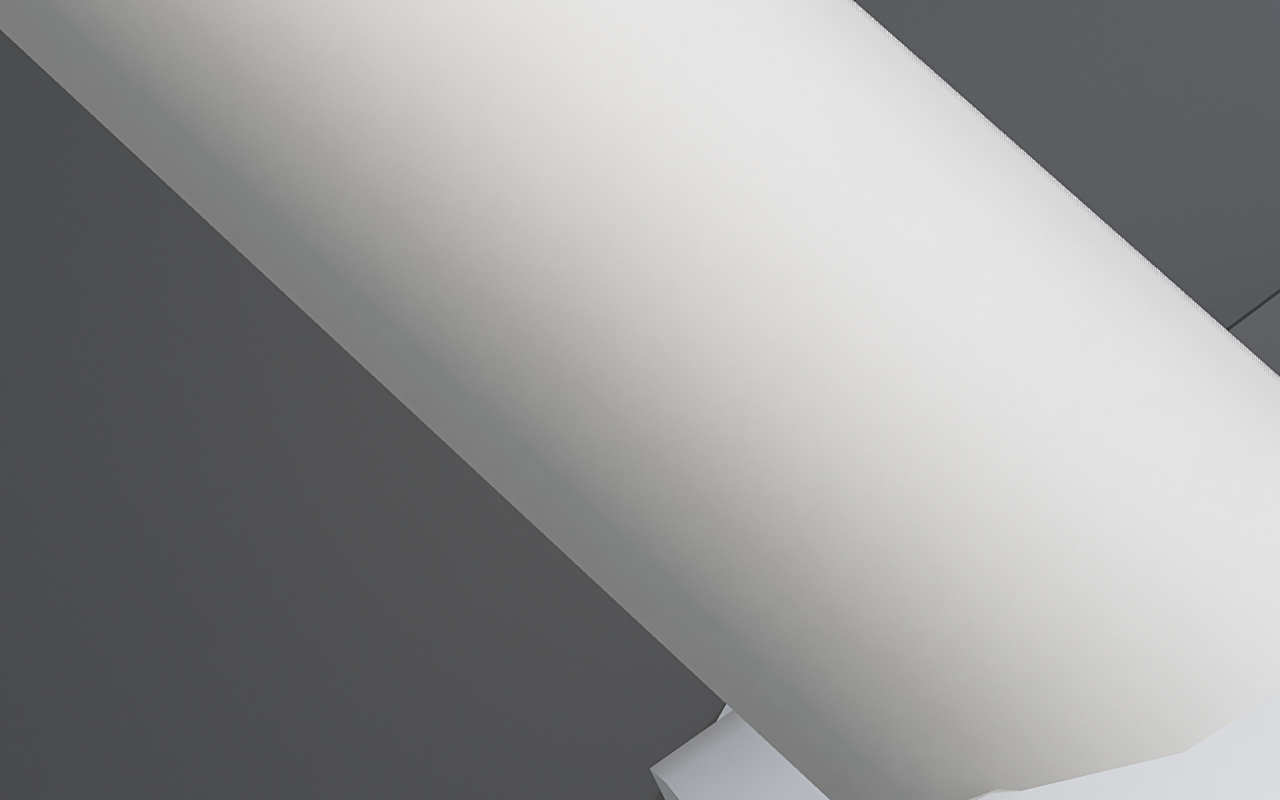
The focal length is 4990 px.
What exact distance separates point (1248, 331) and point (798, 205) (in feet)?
1.547

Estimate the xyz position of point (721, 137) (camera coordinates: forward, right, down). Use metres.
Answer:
(0.641, 0.010, -0.034)

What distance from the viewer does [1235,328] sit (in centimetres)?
109.5

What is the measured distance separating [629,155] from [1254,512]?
92mm

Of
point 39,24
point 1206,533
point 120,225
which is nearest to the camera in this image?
point 1206,533

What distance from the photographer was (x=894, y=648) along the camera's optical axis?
2.073ft

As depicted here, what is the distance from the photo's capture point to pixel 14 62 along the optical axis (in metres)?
1.173

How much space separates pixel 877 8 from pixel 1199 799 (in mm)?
581

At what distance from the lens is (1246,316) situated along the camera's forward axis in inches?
43.15

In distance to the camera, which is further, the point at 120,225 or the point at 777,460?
the point at 120,225

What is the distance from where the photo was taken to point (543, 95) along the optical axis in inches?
25.35

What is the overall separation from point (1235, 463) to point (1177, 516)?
0.012 m

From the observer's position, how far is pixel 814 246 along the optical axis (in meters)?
0.636

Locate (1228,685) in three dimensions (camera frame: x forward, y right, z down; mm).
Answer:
(620, 73, 35)

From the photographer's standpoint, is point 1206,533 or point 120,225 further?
point 120,225

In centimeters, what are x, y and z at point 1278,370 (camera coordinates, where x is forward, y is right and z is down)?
(109.4, 14.0, -0.6)

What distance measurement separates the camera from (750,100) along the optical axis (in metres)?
0.644

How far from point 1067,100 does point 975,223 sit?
53.4 centimetres

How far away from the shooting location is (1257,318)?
109.6 cm

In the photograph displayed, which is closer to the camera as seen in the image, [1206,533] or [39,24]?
[1206,533]

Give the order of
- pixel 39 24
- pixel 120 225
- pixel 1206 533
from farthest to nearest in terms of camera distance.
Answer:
pixel 120 225 > pixel 39 24 > pixel 1206 533

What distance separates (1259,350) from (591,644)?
6.77 inches

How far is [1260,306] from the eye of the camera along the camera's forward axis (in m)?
1.096
